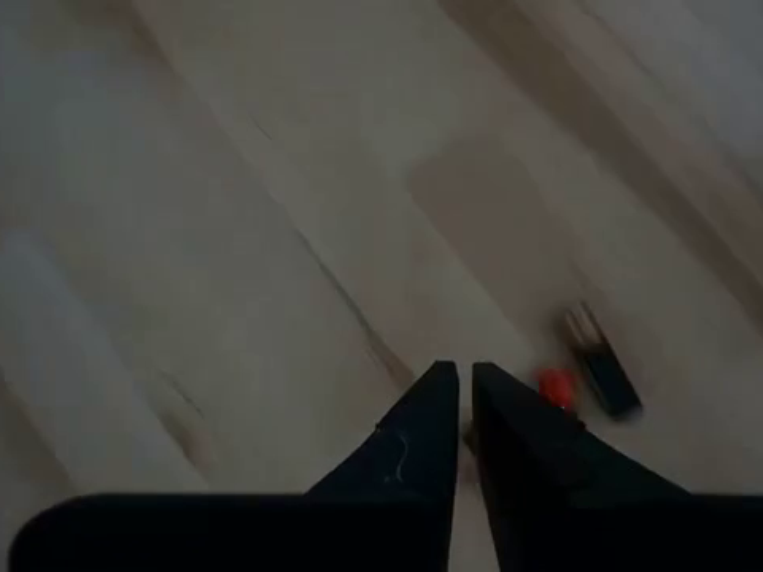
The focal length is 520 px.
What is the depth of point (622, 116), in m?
0.22
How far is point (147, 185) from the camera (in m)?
0.22
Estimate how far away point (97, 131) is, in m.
0.23
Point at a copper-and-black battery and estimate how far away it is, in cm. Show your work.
Pixel: (593, 351)
Opposite edges: (570, 310), (627, 417)
Size in pixels = sqrt((627 - 570)^2 + (417 - 310)^2) = 121 px
Actual size: about 4.7 cm
Depth = focal length * actual size / size in pixels = 520 * 4.7 / 121 = 20.2 cm
